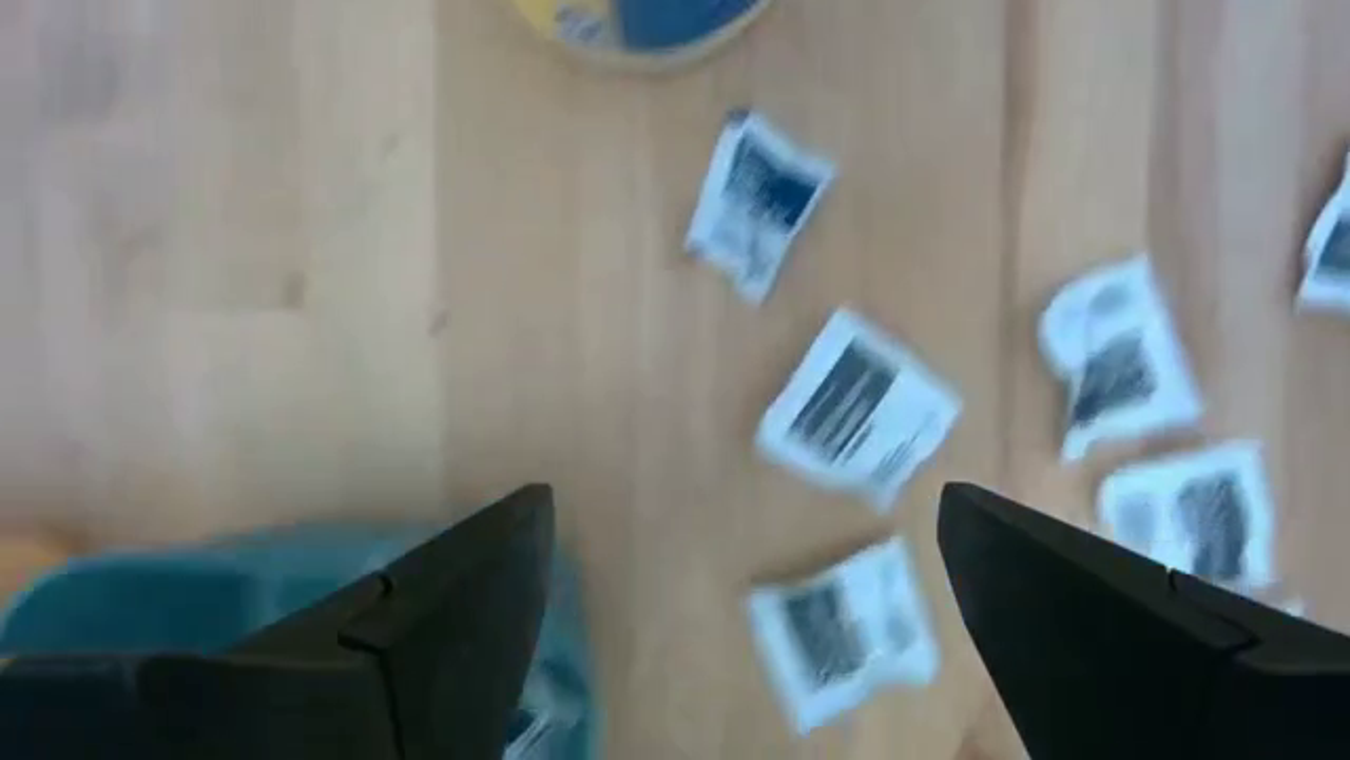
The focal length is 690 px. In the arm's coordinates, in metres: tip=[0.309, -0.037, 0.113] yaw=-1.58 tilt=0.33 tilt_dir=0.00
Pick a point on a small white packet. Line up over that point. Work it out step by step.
Small white packet: at (1112, 351)
Spot straight below the gripper: (713, 439)
Offset right in the image ≈ 0.128 m
Offset up in the image ≈ 0.029 m
Image right, in the arm's axes = (cos(yaw), sin(yaw)) = (cos(-1.58), sin(-1.58)) = (-0.009, -1.000)
Image up, in the arm's axes = (-sin(yaw), cos(yaw)) = (1.000, -0.009)
Move = offset right · image right + offset up · image up = 0.128 · (-0.009, -1.000) + 0.029 · (1.000, -0.009) = (0.028, -0.128) m
Target = tip + move = (0.309, -0.037) + (0.028, -0.128) = (0.337, -0.165) m
Length of the move = √(0.028² + (-0.128)²) = 0.131 m
Already lined up (within 0.02 m)? 0.131 ≥ 0.02, so no
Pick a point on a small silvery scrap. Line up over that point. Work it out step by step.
Small silvery scrap: at (1184, 505)
Spot straight below the gripper: (713, 439)
Offset right in the image ≈ 0.153 m
Offset up in the image ≈ -0.021 m
Image right, in the arm's axes = (cos(yaw), sin(yaw)) = (cos(-1.58), sin(-1.58)) = (-0.009, -1.000)
Image up, in the arm's axes = (-sin(yaw), cos(yaw)) = (1.000, -0.009)
Move = offset right · image right + offset up · image up = 0.153 · (-0.009, -1.000) + (-0.021) · (1.000, -0.009) = (-0.022, -0.153) m
Target = tip + move = (0.309, -0.037) + (-0.022, -0.153) = (0.287, -0.190) m
Length of the move = √((-0.022)² + (-0.153)²) = 0.155 m
Already lined up (within 0.02 m)? 0.155 ≥ 0.02, so no
